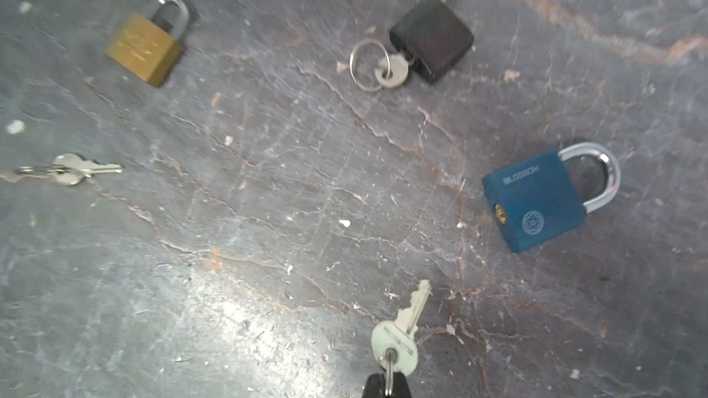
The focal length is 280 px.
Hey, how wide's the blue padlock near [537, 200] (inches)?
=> I'd put it at 1.4 inches.
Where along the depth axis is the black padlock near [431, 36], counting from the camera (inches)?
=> I'd say 5.5 inches.
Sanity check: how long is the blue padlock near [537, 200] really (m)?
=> Somewhere around 0.064 metres.
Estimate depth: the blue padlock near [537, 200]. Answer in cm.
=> Maybe 13.1 centimetres.
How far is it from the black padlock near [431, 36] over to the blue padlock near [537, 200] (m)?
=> About 0.091 metres apart.
